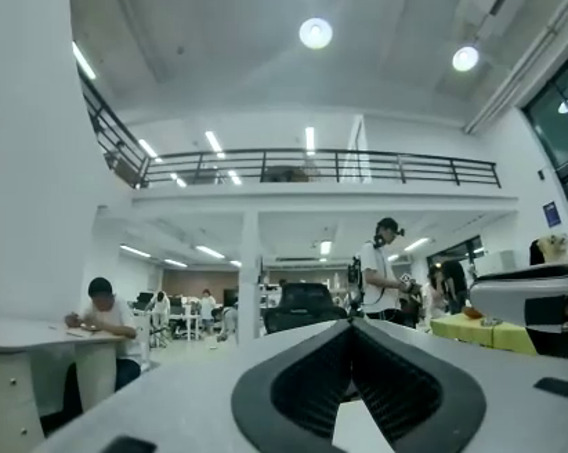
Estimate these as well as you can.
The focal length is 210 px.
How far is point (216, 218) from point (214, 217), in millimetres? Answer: 87 millimetres
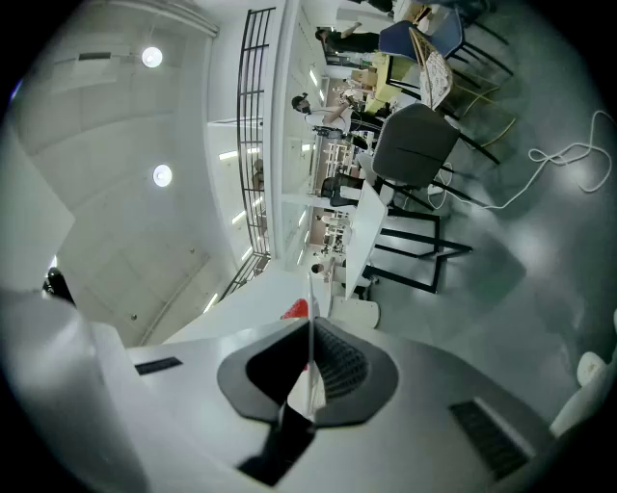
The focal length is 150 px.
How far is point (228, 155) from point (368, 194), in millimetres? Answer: 6584 millimetres
